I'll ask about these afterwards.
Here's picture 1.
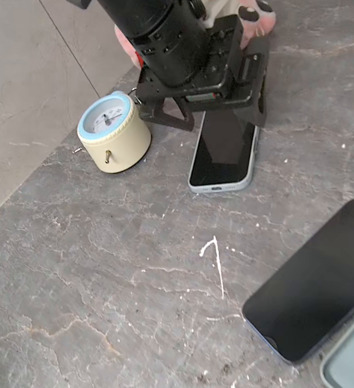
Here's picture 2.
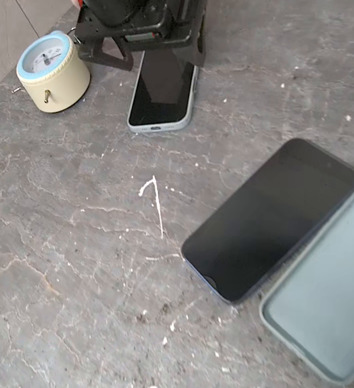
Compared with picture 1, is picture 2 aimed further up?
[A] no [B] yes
[A] no
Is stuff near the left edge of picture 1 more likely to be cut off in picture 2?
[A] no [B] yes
[B] yes
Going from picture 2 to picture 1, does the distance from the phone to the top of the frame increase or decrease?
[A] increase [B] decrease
[A] increase
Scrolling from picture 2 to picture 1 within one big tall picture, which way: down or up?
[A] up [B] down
[A] up
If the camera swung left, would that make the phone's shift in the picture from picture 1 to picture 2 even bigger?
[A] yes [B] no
[B] no
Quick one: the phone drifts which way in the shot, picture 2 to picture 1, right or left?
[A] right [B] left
[A] right
